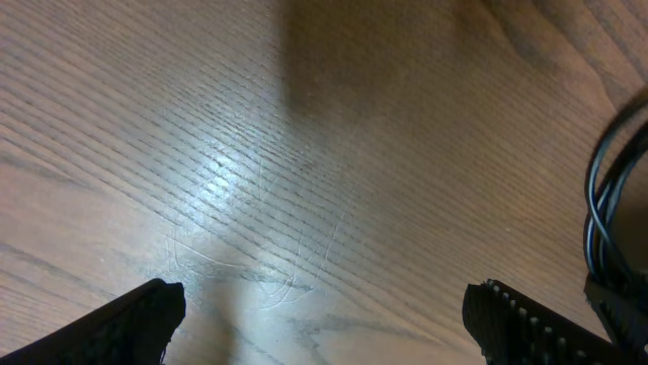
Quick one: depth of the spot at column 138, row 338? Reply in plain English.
The spot at column 138, row 338 lies at roughly 0.082 m from the camera.
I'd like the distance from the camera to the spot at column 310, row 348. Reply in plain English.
Judging by eye, the spot at column 310, row 348 is 0.239 m from the camera.
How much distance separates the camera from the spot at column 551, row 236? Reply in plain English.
The spot at column 551, row 236 appears at a camera distance of 0.211 m.
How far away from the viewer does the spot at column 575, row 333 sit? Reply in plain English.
The estimated depth of the spot at column 575, row 333 from the camera is 0.065 m.
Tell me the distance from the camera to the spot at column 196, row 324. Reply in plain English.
The estimated depth of the spot at column 196, row 324 from the camera is 0.226 m.
